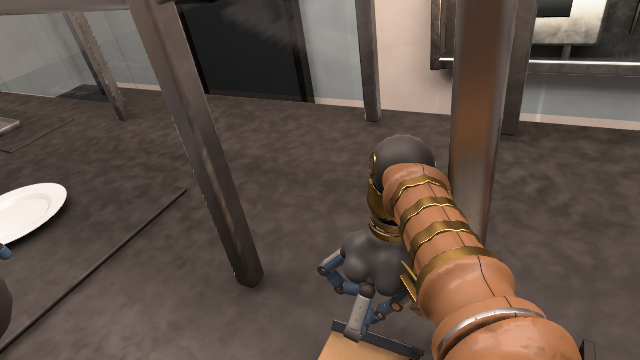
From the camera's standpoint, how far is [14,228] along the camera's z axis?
1139 mm

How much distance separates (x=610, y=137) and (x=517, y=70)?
335mm

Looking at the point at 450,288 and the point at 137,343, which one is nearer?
the point at 450,288

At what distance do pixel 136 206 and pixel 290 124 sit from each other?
59.7 cm

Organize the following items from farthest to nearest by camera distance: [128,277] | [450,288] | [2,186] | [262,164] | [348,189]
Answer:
[2,186], [262,164], [348,189], [128,277], [450,288]

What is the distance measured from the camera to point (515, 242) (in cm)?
85.8

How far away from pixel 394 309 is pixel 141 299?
22.80 inches

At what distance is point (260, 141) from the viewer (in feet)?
4.568

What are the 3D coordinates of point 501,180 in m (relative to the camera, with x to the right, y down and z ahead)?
(0.471, 0.001, 1.033)

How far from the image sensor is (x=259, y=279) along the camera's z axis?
0.860 metres

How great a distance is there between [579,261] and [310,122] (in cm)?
93.9

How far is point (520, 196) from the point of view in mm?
973

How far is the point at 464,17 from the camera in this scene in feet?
1.175

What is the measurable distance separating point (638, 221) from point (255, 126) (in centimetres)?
116.3

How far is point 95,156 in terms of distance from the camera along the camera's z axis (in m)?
1.482

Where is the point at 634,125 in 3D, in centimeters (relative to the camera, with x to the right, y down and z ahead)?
(174.5, -30.2, 220.6)

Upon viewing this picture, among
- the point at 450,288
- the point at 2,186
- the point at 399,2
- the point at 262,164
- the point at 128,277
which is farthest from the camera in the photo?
the point at 399,2

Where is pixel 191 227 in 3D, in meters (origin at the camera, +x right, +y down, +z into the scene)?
(-0.342, 0.126, 1.059)

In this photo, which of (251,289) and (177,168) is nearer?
(251,289)

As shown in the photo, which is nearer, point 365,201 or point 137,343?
point 137,343

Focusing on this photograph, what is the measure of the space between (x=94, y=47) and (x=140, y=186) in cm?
69.7

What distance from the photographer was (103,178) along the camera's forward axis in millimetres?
1309

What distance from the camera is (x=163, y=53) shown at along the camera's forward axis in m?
0.559
